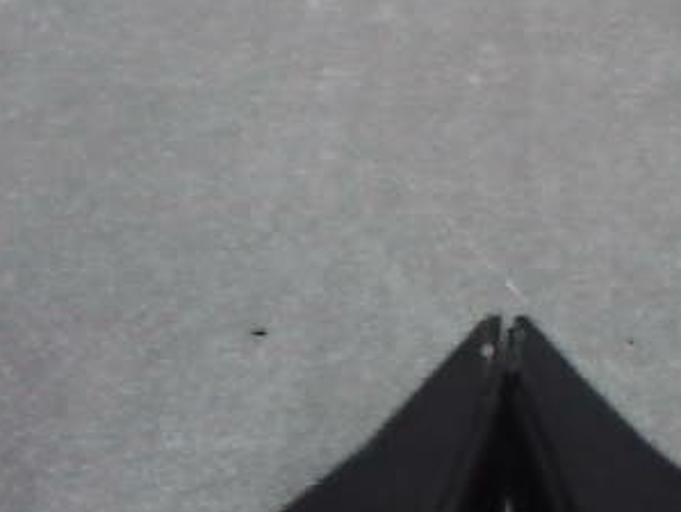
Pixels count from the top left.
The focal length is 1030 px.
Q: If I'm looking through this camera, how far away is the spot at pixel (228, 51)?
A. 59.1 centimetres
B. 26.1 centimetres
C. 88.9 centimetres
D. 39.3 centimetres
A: D
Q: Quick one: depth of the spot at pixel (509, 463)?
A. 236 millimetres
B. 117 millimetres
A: B
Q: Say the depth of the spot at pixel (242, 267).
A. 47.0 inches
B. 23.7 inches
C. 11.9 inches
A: C
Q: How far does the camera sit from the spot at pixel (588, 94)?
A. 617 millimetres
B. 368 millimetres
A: B
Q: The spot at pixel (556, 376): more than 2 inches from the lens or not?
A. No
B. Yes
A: B
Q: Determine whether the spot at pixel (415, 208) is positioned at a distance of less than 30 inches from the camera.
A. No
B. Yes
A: B
